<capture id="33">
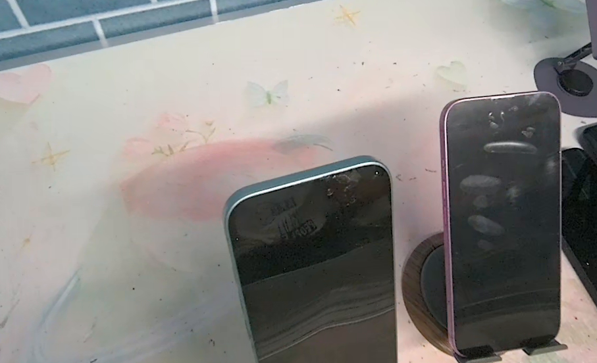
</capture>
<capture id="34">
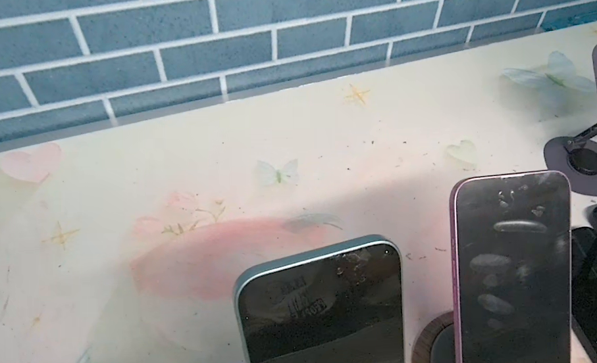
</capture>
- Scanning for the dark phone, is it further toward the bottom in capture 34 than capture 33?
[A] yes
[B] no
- A
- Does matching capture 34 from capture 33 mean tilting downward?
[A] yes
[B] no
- B
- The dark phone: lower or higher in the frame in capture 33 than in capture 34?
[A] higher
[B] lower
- A
